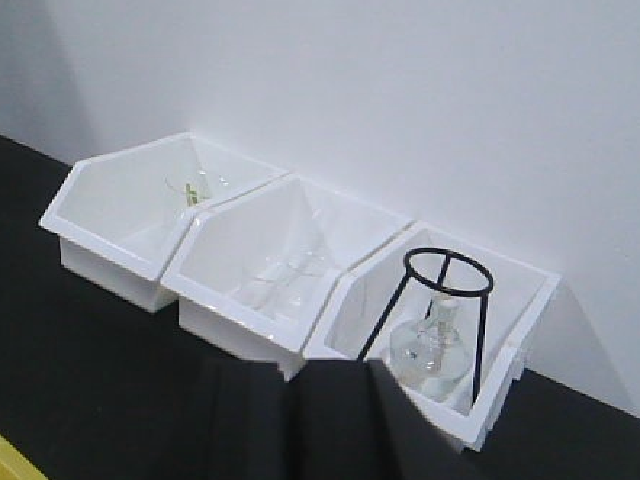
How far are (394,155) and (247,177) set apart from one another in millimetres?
187

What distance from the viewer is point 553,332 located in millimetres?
759

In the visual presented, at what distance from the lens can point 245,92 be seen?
2.777 feet

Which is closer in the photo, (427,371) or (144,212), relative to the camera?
(427,371)

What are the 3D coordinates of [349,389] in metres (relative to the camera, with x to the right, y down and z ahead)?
(0.004, 0.022, 0.107)

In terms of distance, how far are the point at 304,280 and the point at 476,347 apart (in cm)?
23.9

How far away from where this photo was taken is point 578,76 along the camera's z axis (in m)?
0.671

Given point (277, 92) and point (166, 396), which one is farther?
point (277, 92)

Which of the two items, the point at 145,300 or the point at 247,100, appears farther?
the point at 247,100

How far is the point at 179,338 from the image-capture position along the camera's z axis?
698 millimetres

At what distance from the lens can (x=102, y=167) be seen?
2.529 ft

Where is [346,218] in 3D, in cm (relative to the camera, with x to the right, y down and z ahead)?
(3.0, -2.5, 82.0)

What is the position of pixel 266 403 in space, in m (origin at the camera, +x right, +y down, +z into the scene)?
(-0.008, 0.023, 0.101)

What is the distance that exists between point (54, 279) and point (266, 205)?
238 millimetres

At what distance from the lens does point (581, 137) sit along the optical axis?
686 mm

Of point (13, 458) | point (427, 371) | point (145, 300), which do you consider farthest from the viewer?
point (145, 300)

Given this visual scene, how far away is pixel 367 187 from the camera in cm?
80.9

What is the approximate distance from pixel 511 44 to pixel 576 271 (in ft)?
0.766

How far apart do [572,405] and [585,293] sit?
0.113 metres

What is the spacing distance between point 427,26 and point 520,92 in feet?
0.371

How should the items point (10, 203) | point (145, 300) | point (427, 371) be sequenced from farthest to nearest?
1. point (10, 203)
2. point (145, 300)
3. point (427, 371)

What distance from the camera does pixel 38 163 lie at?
1006 mm

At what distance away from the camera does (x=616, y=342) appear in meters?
0.731
